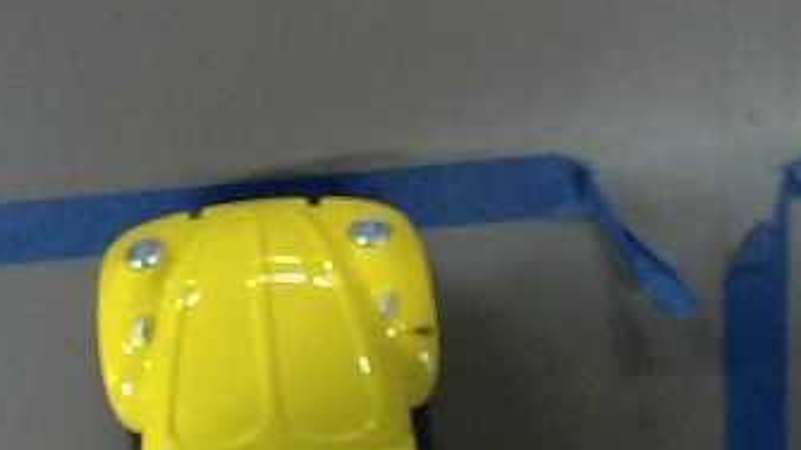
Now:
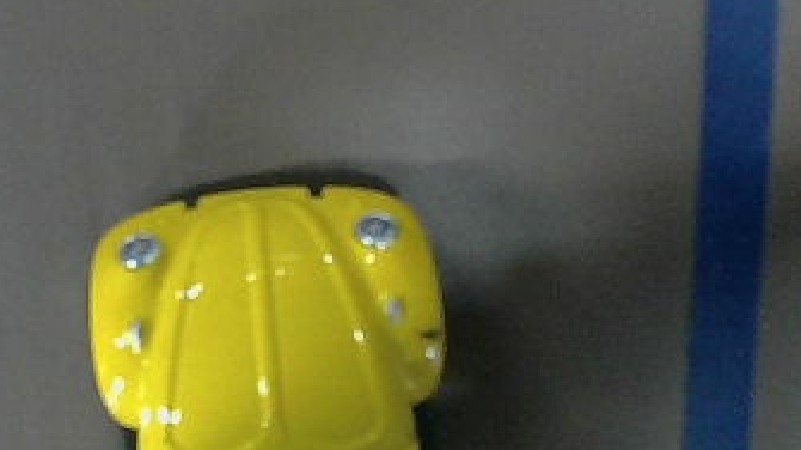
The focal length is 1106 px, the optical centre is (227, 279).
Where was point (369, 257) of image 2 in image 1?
moved
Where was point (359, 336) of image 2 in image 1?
moved
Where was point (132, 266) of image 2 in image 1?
moved
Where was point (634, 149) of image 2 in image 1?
out of view
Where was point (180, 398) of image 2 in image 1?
moved
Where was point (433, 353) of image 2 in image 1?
moved
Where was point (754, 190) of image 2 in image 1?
out of view
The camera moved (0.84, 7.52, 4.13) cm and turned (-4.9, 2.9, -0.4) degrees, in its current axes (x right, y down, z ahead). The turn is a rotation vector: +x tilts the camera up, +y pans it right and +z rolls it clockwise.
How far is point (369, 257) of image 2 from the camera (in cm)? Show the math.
Match in image 1: it moved, so can't triangulate
Depth ~ 15.1 cm
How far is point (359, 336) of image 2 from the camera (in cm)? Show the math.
Match in image 1: it moved, so can't triangulate
Depth ~ 14.8 cm
